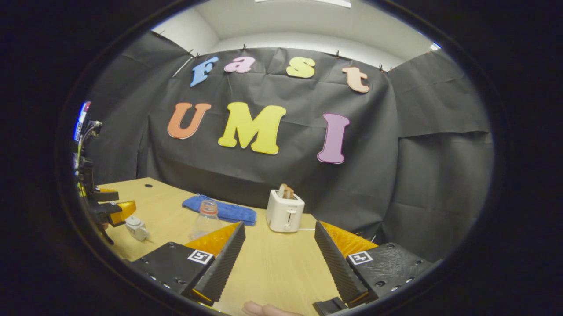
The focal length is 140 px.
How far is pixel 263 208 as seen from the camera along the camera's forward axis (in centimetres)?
77.6

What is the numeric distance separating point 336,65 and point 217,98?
3.021 feet

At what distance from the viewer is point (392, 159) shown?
2.010 ft

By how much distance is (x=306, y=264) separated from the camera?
12.14 inches

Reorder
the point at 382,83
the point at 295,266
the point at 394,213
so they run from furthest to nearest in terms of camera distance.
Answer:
1. the point at 382,83
2. the point at 394,213
3. the point at 295,266

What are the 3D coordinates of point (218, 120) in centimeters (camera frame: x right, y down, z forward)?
(-40.5, -28.9, 77.9)

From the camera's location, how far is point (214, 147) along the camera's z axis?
2.493 feet

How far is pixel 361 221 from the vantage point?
625 millimetres

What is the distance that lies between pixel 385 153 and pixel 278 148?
1.986ft

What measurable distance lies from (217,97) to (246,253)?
999mm

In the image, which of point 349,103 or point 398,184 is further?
point 349,103

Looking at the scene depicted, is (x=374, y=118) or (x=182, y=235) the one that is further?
(x=374, y=118)

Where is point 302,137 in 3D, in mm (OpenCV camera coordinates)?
(104, -145, 731)

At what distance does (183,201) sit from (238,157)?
1.375 feet

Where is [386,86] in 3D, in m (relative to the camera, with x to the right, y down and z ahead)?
(0.735, -0.604, 0.654)

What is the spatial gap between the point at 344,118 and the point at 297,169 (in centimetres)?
41.4

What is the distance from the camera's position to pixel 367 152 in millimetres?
675

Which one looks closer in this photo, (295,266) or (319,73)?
(295,266)

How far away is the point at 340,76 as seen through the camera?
75.2 centimetres

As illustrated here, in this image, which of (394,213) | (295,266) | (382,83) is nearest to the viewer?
(295,266)

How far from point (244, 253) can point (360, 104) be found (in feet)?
3.225

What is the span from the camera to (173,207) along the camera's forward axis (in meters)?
0.474

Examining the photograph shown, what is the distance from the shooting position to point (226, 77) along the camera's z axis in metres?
0.804
